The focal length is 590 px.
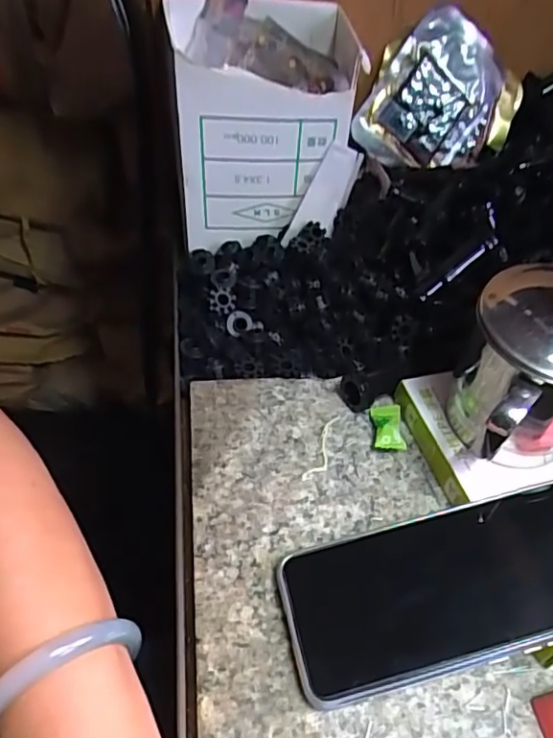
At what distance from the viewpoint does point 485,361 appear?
31.9cm

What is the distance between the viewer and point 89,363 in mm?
1293

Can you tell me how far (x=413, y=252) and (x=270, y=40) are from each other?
0.174 meters

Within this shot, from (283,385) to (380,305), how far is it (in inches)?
3.85

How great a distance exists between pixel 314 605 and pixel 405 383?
0.153m

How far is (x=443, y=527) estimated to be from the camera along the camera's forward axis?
0.284 metres

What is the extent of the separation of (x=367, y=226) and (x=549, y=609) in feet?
1.014

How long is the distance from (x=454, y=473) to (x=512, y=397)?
0.218 ft

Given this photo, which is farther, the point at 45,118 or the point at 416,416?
the point at 45,118

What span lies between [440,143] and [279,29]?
146 millimetres

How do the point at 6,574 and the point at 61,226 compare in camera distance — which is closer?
the point at 6,574

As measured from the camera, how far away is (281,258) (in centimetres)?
44.0

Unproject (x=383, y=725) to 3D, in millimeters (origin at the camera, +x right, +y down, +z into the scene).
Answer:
(47, 156, 239)

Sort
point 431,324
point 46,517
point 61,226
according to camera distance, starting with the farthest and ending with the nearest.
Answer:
1. point 61,226
2. point 431,324
3. point 46,517

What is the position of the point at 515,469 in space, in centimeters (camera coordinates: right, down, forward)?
(13.7, 5.7, 32.3)

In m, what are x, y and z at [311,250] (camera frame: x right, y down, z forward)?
(0.027, -0.083, 0.439)

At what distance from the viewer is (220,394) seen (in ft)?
1.220

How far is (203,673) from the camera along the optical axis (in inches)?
9.95

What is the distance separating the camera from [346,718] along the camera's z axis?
241 millimetres

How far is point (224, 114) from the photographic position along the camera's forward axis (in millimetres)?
404

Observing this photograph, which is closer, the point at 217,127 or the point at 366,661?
the point at 366,661

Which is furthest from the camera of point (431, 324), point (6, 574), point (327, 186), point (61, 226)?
point (61, 226)

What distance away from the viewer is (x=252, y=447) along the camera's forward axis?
13.55 inches
